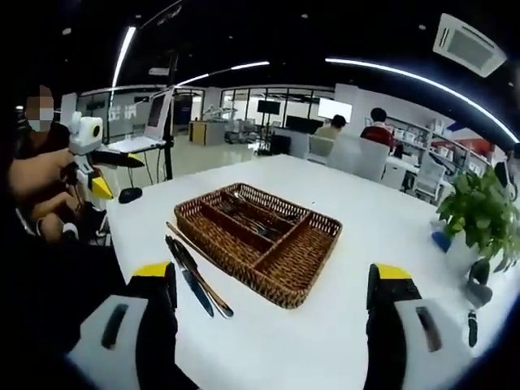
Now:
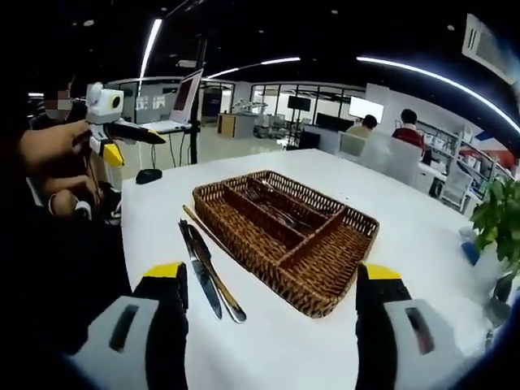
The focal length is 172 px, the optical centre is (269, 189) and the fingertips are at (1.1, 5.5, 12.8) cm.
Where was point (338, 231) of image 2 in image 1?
[305, 234]
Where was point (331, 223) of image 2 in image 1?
[298, 228]
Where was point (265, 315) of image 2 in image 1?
[246, 310]
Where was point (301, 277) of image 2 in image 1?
[275, 276]
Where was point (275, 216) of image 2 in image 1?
[248, 226]
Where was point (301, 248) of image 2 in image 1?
[271, 252]
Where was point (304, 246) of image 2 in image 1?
[274, 250]
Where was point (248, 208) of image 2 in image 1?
[223, 220]
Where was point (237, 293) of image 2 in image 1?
[222, 294]
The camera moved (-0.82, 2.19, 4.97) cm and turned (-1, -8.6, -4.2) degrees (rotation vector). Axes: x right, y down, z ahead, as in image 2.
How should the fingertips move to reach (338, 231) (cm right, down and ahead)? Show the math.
Match in image 1: (305, 234)
Lens distortion: small
With the camera's turn undone = (305, 234) rotated by (1, 8.6, 4.2) degrees = (329, 236)
Shift in x = 329 - 338 = -9 px, too small to triangulate
Depth by eye ~ 34.9 cm
Right of the camera ~ 15.2 cm
Down from the camera ~ 9.4 cm
Offset = (right, down, depth) - fingertips = (15.2, 9.4, 34.9) - (1.1, 5.5, 12.8) = (14.1, 3.9, 22.1) cm
Would the fingertips close on that exact spot? no
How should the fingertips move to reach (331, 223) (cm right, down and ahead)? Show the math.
Match in image 1: (298, 228)
Lens distortion: small
With the camera's turn undone = (298, 228) rotated by (1, 8.6, 4.2) degrees = (322, 229)
Shift in x = 322 - 331 = -9 px, too small to triangulate
Depth by eye ~ 32.5 cm
Right of the camera ~ 12.6 cm
Down from the camera ~ 6.9 cm
Offset = (right, down, depth) - fingertips = (12.6, 6.9, 32.5) - (1.1, 5.5, 12.8) = (11.5, 1.4, 19.7) cm
Would the fingertips close on that exact spot? no
